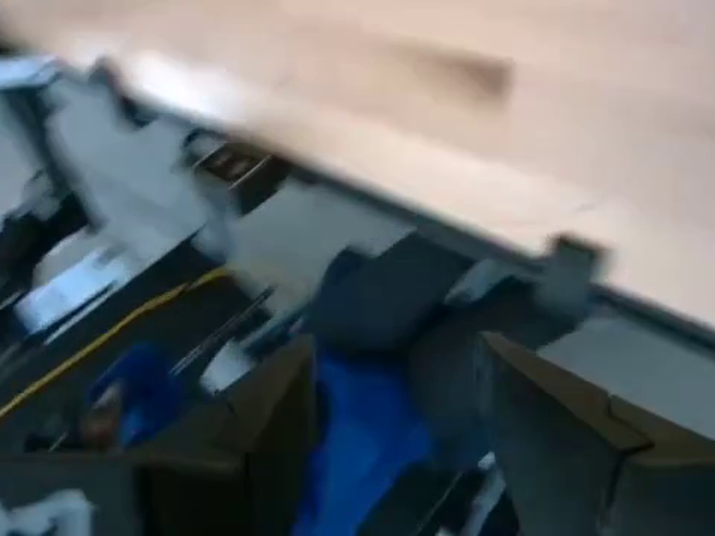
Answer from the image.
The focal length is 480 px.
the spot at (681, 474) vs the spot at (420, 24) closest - the spot at (681, 474)
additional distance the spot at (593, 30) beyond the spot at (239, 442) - 112mm
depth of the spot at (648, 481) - 52mm
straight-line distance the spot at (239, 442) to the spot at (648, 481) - 47mm
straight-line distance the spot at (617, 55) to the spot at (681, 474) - 168mm
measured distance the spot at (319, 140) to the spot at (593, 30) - 167mm
